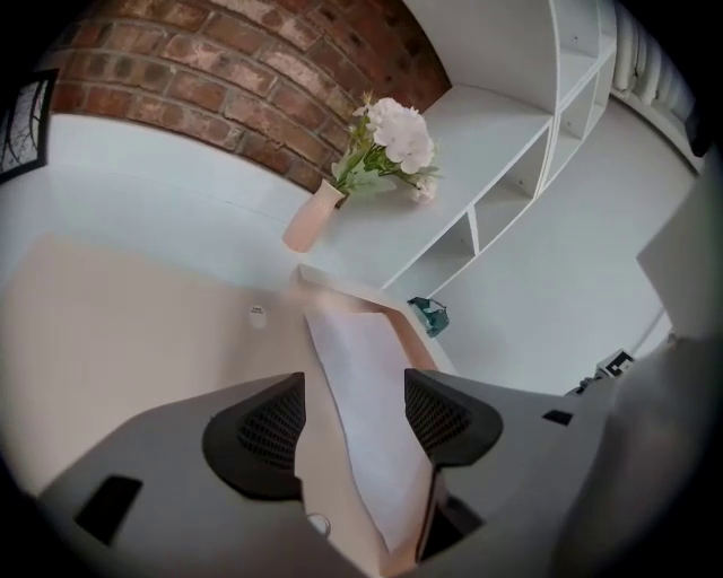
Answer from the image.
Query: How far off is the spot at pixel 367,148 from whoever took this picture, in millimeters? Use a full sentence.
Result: In this image, the depth of the spot at pixel 367,148 is roughly 180 mm.
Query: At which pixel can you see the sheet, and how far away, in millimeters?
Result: 362,383, 191 mm
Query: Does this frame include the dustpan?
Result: No.
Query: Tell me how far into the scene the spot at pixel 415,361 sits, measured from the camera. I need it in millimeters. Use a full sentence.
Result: The z-distance from the camera to the spot at pixel 415,361 is 246 mm.
